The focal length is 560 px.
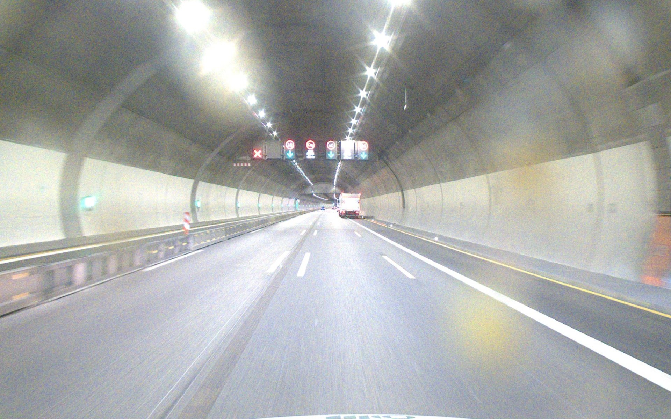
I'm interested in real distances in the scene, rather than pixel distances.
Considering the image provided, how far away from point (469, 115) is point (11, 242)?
16.7 m

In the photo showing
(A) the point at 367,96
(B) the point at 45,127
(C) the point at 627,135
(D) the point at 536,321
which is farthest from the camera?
(A) the point at 367,96

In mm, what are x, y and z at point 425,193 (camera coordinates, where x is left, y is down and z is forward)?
(-6048, -867, 40443)

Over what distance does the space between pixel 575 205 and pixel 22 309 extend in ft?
46.5

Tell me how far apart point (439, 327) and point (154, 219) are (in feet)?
87.8

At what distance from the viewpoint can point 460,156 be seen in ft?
91.2

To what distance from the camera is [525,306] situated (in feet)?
30.3

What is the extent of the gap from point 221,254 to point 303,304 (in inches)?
356

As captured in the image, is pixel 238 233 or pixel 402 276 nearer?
pixel 402 276

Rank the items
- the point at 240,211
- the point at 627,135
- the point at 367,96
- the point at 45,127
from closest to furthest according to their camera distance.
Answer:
the point at 627,135 < the point at 45,127 < the point at 367,96 < the point at 240,211

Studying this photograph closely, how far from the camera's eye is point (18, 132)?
55.3 feet

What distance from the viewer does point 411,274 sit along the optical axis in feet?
44.5

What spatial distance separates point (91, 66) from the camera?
1792 centimetres

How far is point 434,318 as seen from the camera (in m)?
8.06

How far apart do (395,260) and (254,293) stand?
816 centimetres

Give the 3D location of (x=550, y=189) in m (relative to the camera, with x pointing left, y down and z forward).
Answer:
(-6.74, -0.51, 18.13)

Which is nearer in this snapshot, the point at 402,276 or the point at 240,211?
the point at 402,276

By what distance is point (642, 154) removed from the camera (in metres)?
12.7

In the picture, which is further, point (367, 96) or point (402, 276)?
point (367, 96)

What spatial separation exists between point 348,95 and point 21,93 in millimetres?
19982

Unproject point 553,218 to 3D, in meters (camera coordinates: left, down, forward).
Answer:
(-6.72, 0.38, 17.88)

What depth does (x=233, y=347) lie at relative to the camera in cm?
625

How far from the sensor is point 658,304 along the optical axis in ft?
31.0
